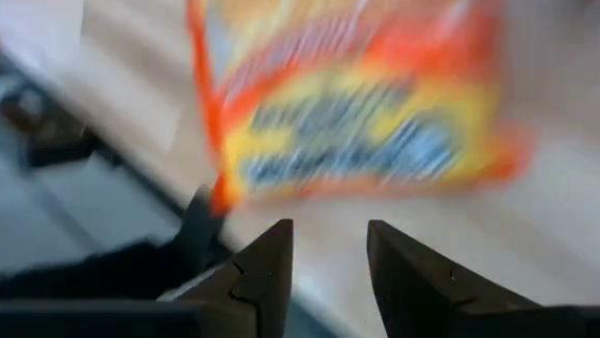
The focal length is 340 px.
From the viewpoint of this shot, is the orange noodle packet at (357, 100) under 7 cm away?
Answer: no
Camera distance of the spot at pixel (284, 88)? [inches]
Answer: around 6.2 in
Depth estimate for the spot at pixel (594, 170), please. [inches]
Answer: around 4.8 in
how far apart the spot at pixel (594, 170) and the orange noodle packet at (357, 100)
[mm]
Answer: around 91 mm
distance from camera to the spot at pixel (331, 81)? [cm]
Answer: around 14.7 cm
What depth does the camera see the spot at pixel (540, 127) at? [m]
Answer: around 0.128 m
